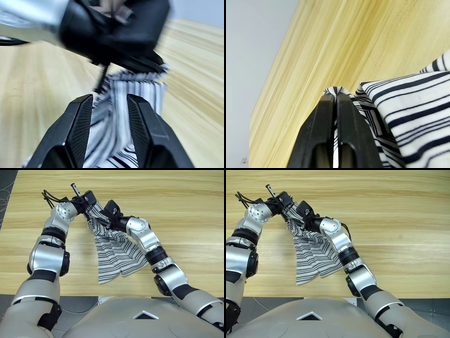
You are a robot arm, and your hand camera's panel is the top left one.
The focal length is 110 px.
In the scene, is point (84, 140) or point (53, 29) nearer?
point (84, 140)

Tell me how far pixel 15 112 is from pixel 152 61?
0.794 feet

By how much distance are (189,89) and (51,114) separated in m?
0.28

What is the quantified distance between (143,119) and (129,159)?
0.10 m

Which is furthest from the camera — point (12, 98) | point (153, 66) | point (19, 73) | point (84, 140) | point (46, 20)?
point (19, 73)

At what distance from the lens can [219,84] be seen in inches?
9.61

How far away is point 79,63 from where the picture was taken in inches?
12.36

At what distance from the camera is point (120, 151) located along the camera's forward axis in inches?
5.35

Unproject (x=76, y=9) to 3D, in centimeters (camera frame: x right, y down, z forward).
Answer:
(-3.3, -7.4, 9.8)

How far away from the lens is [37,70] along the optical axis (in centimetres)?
28.4

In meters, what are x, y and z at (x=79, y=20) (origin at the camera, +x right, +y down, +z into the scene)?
(-0.031, -0.066, 0.101)

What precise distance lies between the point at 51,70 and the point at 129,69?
23.6 cm

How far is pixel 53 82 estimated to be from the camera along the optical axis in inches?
9.84

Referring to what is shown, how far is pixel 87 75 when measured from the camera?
0.882 ft

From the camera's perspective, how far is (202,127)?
16.7 cm

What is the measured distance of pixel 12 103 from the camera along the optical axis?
201mm

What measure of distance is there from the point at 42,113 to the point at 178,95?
261 mm

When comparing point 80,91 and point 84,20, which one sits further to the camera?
point 80,91

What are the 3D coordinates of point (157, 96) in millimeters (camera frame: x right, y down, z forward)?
(66, 10, 151)

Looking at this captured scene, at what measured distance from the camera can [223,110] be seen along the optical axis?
0.624ft

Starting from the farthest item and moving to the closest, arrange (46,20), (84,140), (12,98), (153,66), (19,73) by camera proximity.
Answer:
1. (19,73)
2. (12,98)
3. (153,66)
4. (46,20)
5. (84,140)

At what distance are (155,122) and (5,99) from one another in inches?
11.00

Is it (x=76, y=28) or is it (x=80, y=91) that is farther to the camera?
(x=80, y=91)
